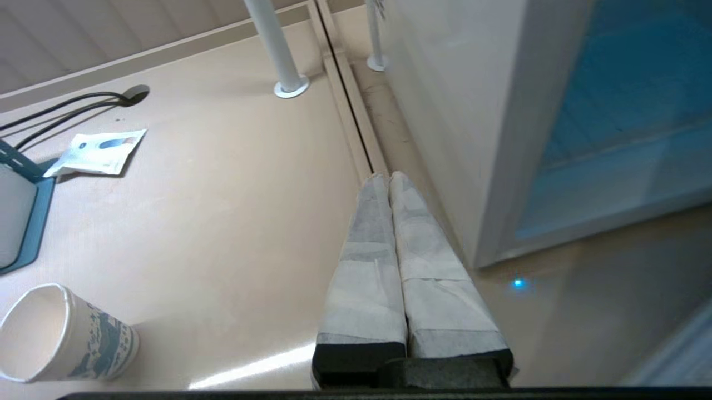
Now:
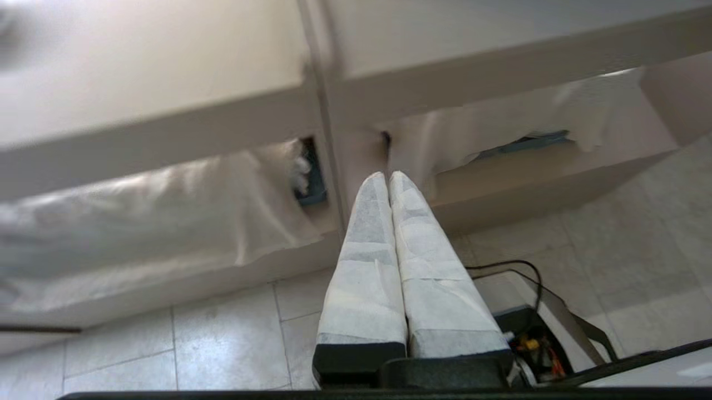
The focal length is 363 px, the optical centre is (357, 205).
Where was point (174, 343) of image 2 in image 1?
out of view
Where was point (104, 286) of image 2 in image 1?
out of view
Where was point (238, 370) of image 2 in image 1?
out of view
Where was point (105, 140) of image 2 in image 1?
out of view
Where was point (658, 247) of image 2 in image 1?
out of view
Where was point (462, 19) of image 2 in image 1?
[602, 329]
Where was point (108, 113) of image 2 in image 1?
out of view
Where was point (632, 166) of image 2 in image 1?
out of view
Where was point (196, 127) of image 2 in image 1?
out of view
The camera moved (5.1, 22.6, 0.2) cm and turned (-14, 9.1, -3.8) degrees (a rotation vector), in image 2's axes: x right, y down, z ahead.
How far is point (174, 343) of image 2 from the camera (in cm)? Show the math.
Match in image 1: out of view, so can't triangulate
Estimated depth ≈ 110.2 cm
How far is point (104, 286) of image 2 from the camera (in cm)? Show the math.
Match in image 1: out of view, so can't triangulate
Estimated depth ≈ 76.7 cm
